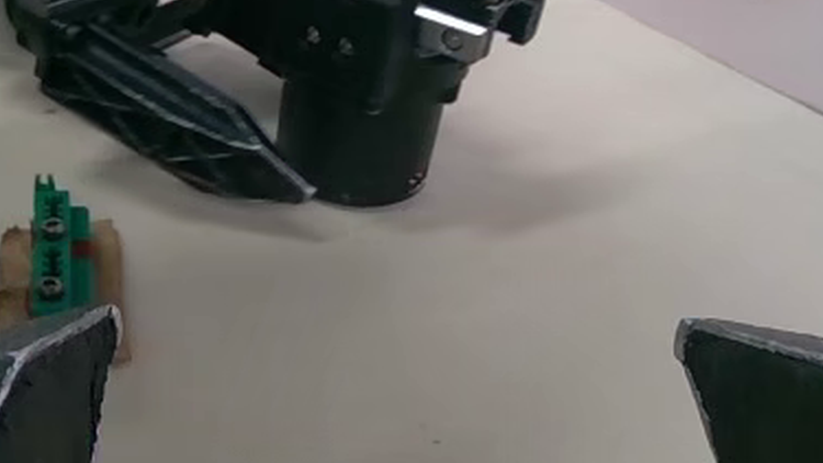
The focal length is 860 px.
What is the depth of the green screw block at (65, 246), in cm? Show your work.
Physical size ~ 1.3 cm
Edge pixels: (34, 246), (93, 246)
Size in the image = 93 - 34 = 59 px
Distance = focal length * physical size / size in the image = 860 * 1.3 / 59 = 18.9 cm
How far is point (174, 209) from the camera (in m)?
0.239
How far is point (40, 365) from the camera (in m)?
0.079
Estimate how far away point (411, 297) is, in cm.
22.2
